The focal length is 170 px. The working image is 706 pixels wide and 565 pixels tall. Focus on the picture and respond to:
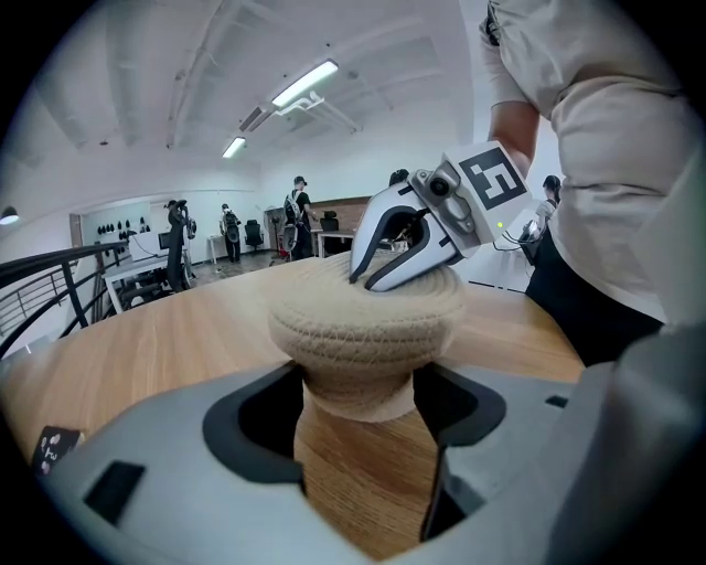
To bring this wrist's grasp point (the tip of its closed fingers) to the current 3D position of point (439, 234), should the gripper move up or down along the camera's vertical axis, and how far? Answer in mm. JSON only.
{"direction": "up", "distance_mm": 98}

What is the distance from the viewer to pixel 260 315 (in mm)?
278

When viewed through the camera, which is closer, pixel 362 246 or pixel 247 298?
pixel 362 246

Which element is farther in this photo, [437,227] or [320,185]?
[320,185]

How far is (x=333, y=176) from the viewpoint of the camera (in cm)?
315.8

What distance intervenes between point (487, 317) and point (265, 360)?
14.06 inches

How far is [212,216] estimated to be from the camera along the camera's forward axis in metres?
3.786

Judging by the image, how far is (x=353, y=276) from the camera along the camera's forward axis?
14.4 centimetres

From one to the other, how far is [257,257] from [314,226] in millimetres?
2058

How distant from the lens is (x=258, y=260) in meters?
4.059

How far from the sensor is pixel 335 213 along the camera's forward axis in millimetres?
3317

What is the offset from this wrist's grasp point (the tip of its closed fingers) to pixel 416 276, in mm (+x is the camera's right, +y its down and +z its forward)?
(49, -56, 41)

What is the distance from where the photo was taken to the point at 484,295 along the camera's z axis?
0.332 metres

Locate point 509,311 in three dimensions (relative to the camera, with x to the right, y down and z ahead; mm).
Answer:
(303, 64, 259)

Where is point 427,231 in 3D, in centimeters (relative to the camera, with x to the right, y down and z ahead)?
(7.0, -4.7, 15.3)

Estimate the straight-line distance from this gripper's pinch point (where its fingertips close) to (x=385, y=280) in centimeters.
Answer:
6.4

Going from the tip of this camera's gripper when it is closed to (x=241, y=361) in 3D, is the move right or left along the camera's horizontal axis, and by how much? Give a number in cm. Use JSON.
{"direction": "left", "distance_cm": 15.3}

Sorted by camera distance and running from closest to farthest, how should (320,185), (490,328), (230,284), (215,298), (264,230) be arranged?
(490,328) < (215,298) < (230,284) < (320,185) < (264,230)

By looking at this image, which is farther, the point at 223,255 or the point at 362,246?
the point at 223,255

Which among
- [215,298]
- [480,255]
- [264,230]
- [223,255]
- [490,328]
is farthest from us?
[264,230]

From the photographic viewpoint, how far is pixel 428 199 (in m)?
0.144

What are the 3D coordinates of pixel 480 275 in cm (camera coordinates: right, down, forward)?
(199.1, -6.4, 231.3)

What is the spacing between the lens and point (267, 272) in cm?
52.0

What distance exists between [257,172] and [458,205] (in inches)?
248.49

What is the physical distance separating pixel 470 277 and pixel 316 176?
3.744m

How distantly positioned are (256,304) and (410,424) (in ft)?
1.088

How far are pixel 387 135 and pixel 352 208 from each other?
1493 millimetres
